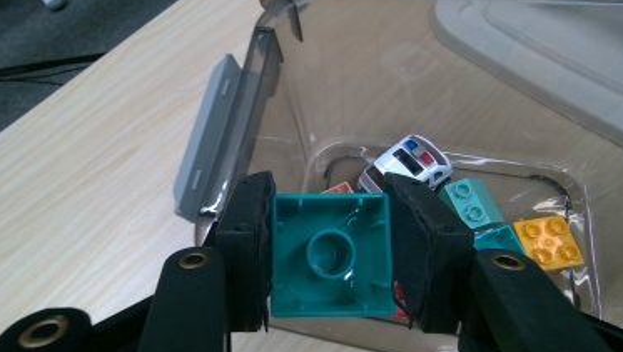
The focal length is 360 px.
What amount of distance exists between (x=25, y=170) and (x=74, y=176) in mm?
48

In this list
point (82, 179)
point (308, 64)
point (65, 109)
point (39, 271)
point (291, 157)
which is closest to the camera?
point (308, 64)

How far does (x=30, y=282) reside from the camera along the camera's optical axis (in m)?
0.262

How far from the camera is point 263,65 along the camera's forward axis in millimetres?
175

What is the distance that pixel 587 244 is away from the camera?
24.8cm

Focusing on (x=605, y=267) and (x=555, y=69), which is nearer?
(x=605, y=267)

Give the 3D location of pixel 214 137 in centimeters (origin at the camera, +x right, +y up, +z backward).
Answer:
(-4.4, 1.7, -16.1)

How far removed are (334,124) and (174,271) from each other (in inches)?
9.24

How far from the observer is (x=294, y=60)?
0.668ft

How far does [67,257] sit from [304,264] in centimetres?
25.7

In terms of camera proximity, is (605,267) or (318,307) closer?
(318,307)

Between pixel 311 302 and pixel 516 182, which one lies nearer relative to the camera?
pixel 311 302

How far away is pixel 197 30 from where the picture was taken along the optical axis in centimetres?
35.8

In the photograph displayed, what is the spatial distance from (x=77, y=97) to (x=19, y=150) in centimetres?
6.9

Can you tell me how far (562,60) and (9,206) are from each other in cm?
47.0

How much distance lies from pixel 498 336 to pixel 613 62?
1.100 feet

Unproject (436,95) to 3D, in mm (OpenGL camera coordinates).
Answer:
(103, 66, -304)

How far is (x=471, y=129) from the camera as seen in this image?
11.37 inches

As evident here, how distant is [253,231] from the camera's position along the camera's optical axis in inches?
2.99

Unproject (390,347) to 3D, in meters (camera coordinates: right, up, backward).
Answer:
(0.050, -0.110, -0.229)

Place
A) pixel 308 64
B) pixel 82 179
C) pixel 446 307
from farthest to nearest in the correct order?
pixel 82 179 → pixel 308 64 → pixel 446 307

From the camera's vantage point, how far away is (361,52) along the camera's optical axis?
8.59 inches

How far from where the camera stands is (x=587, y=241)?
0.816 ft
